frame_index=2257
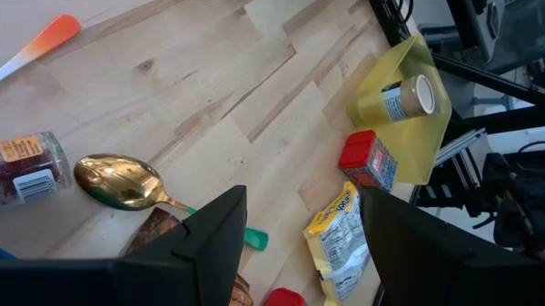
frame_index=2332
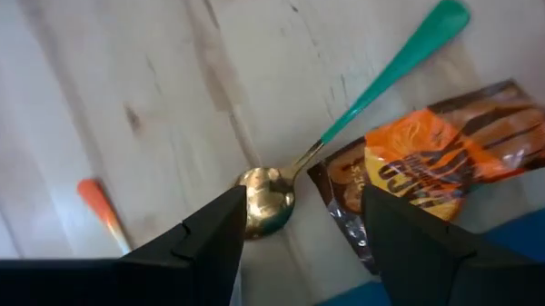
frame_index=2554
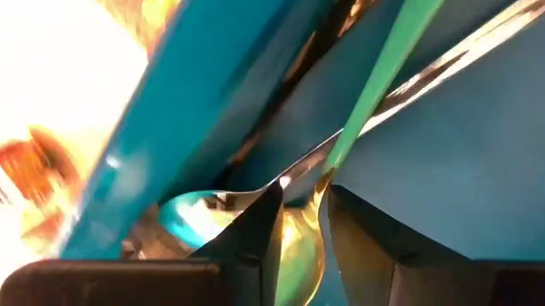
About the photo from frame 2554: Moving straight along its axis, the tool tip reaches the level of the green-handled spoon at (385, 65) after 0.9 cm.
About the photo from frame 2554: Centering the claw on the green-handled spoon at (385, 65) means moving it 2.7 cm right and 4.7 cm up.
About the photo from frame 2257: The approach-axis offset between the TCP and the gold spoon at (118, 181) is 10.8 cm.
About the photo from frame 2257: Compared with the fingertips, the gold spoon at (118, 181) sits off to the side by 13.6 cm left.
